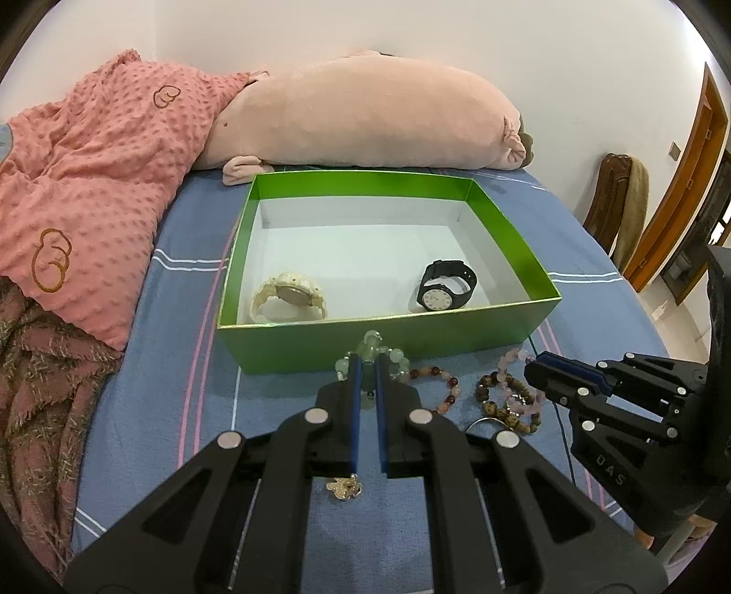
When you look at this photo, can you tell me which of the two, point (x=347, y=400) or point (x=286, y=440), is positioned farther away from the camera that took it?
Point (x=347, y=400), I'd say.

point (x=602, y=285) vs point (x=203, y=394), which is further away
Point (x=602, y=285) is more distant.

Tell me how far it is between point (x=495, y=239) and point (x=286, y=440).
Just about 308 millimetres.

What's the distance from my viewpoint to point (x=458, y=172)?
Looks like 516 millimetres.

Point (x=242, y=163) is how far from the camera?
Looks like 379 millimetres.

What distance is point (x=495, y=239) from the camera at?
The depth is 301 millimetres.

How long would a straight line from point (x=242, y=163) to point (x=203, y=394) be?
They're about 347 millimetres apart.

